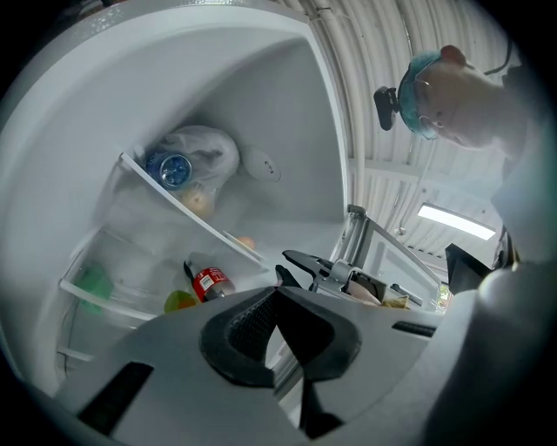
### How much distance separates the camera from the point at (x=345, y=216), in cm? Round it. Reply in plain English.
That's 34 cm.

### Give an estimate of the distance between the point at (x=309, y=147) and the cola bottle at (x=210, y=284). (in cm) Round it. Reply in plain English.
The distance is about 40 cm.

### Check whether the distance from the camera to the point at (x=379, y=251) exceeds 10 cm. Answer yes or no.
yes

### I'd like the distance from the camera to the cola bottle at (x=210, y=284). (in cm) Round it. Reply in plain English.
Maybe 31 cm.

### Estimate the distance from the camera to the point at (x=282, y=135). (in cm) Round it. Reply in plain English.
It's about 22 cm away.

